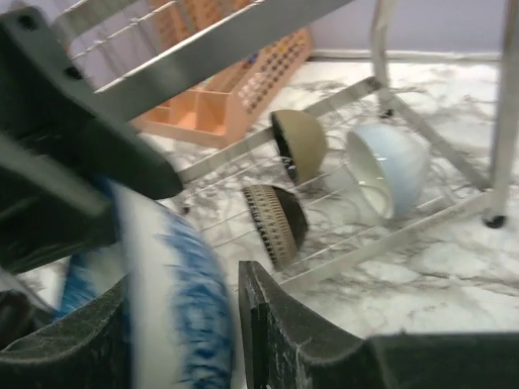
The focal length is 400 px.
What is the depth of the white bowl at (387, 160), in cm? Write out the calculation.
True span ≈ 10.3 cm
Opposite edges: (371, 125), (412, 207)
Apparent span = √((412 - 371)² + (207 - 125)²) = 92 px
Distance = focal length × true span / apparent span = 400 × 10.3 / 92 = 44.8 cm
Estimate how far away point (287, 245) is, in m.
0.456
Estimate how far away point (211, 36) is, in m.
0.245
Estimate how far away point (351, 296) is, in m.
0.495
